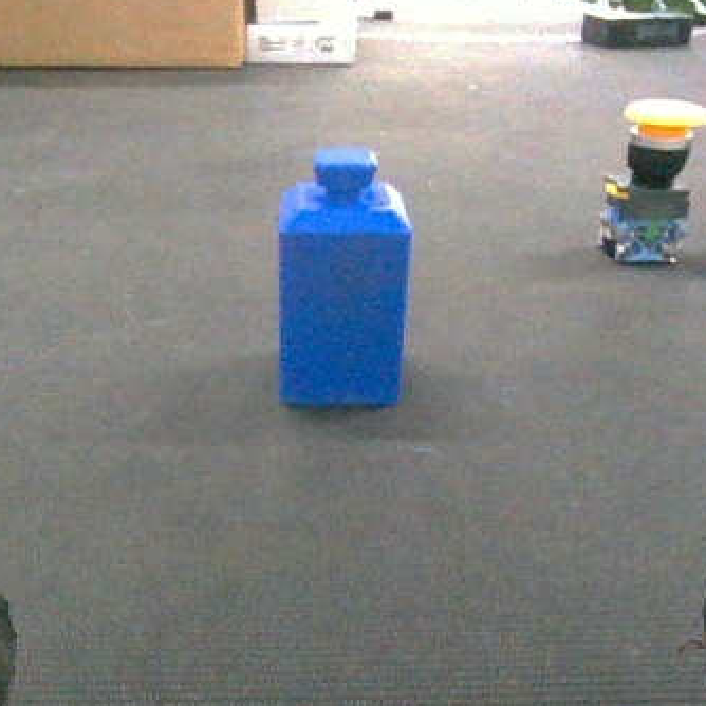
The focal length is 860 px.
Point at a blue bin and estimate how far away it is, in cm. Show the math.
Location: (343, 223)
Edge pixels: (345, 149), (345, 404)
Size in the image = 404 - 149 = 255 px
Actual size ~ 9.3 cm
Distance = focal length * actual size / size in the image = 860 * 9.3 / 255 = 31.4 cm
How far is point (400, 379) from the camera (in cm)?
34.6
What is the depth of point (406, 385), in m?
0.340
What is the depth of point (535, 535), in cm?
26.2
